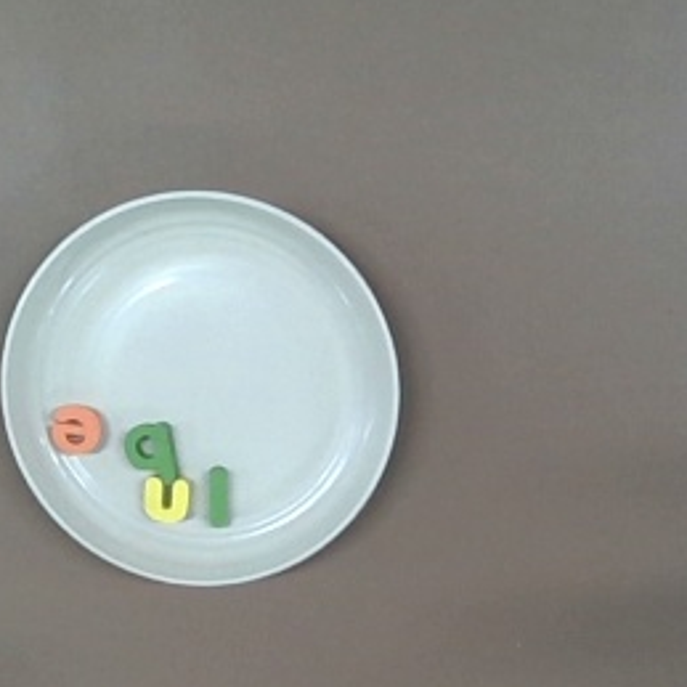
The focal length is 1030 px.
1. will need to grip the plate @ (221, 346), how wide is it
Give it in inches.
8 in, roughly.
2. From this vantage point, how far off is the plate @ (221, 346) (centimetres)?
The plate @ (221, 346) sits about 53 cm away.
